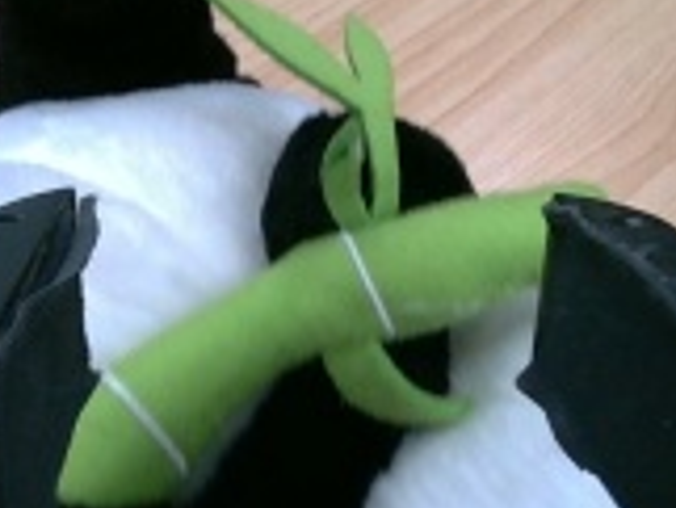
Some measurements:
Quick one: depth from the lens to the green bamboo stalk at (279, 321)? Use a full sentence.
The camera sees the green bamboo stalk at (279, 321) at a depth of 15.6cm.
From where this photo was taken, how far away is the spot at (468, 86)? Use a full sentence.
From the viewpoint of this photo, the spot at (468, 86) is 31.3cm away.
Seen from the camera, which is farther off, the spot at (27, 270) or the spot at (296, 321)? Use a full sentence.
Between the spot at (27, 270) and the spot at (296, 321), the one lying at greater depth is the spot at (296, 321).
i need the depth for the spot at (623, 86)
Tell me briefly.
The spot at (623, 86) appears at a camera distance of 32.1cm.
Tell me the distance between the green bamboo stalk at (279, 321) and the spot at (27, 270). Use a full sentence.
The straight-line distance between the green bamboo stalk at (279, 321) and the spot at (27, 270) is 7.7cm.
